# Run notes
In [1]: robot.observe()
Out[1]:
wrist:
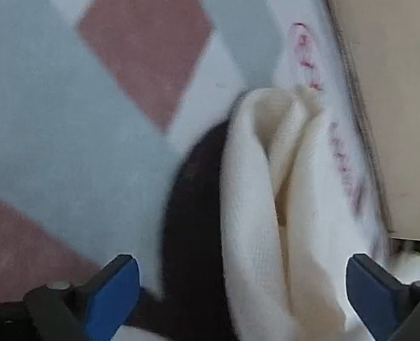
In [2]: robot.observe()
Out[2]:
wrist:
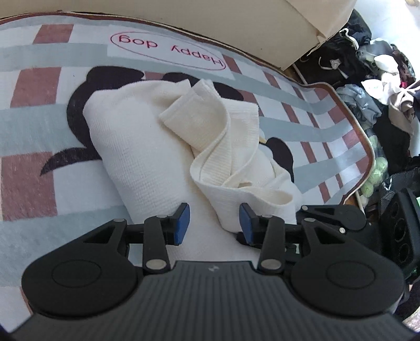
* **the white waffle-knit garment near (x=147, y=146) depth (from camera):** 15.7 centimeters
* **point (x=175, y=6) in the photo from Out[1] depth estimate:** 19.6 centimeters
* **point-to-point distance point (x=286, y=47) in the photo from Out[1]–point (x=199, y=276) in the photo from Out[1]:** 18.0 centimeters
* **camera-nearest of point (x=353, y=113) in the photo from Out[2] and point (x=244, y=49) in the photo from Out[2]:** point (x=244, y=49) in the photo from Out[2]
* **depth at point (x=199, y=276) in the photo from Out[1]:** 22.5 centimeters
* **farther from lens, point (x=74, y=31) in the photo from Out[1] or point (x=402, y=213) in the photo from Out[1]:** point (x=402, y=213) in the photo from Out[1]
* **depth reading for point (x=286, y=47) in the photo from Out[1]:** 31.7 centimeters
